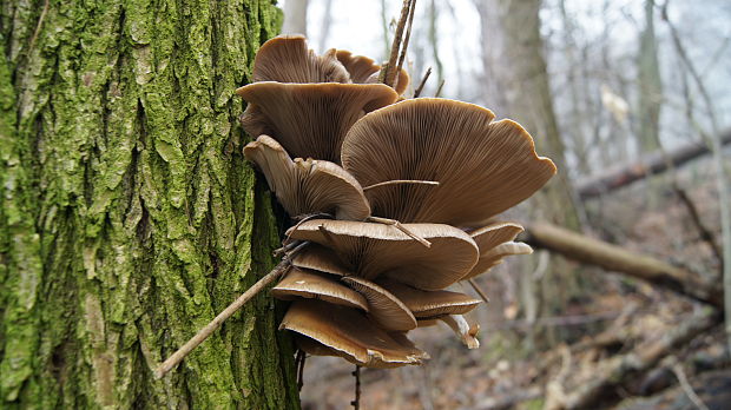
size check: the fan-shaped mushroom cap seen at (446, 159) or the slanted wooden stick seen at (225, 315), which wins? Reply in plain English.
The bigger one is the fan-shaped mushroom cap.

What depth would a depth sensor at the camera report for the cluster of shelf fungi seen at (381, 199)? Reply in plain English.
That's 30.9 centimeters.

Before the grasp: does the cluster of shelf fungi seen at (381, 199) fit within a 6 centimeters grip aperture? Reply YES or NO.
NO

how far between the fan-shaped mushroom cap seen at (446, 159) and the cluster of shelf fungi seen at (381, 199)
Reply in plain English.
That's roughly 4.6 centimeters.

